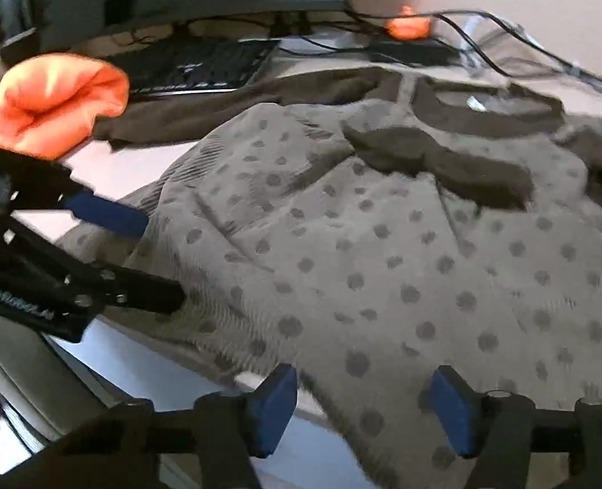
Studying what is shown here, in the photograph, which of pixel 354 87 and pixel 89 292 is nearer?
pixel 89 292

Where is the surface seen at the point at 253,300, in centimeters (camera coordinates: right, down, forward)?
(-2.4, 2.8, 21.1)

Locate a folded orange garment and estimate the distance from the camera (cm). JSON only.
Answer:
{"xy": [52, 98], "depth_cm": 42.9}

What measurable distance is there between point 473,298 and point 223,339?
0.127 m

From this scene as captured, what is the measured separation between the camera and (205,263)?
0.236 m

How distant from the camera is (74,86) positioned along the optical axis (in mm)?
443

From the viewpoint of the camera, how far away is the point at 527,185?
0.267m

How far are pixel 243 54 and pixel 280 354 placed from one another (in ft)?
1.518

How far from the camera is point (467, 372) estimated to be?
0.174 m

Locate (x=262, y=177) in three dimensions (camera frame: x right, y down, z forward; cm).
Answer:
(-2.9, -5.0, 31.5)

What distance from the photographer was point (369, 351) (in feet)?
0.595

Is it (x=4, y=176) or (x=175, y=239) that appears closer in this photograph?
(x=4, y=176)

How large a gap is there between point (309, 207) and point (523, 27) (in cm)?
44.2

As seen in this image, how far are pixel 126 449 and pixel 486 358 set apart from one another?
0.160m

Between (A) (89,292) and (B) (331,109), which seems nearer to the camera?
(A) (89,292)

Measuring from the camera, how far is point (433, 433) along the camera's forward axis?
0.152 metres

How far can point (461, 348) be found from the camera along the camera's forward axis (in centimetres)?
18.3

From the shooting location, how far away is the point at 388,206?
0.268 meters
